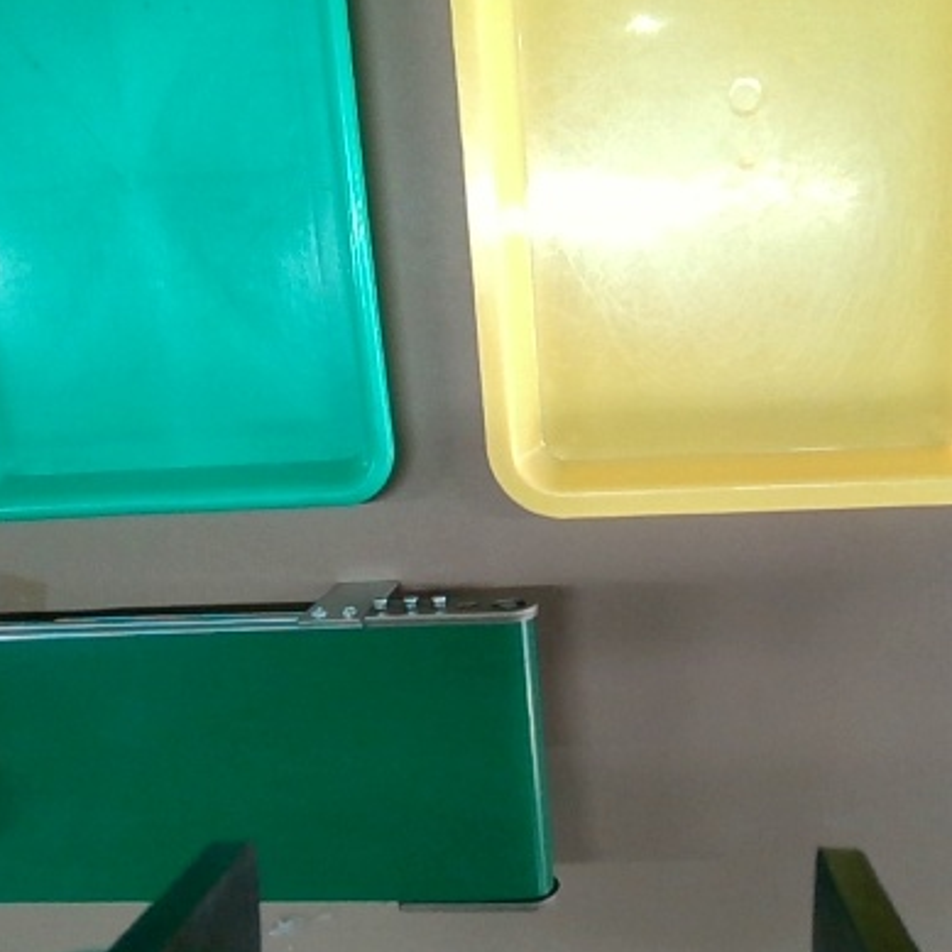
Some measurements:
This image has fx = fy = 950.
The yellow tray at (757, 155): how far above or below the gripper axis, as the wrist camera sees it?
0.203 metres up.

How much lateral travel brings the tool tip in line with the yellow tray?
0.085 metres right.

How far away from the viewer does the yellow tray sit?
~0.452 metres.

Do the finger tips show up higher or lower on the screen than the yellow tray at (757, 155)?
Lower.

